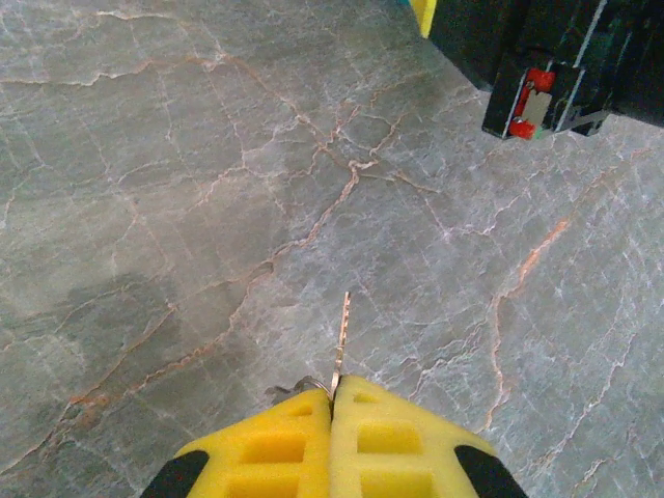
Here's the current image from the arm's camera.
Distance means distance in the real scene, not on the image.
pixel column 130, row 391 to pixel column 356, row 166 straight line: 0.116 metres.
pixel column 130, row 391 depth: 0.123 metres.
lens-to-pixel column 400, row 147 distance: 0.181 metres.
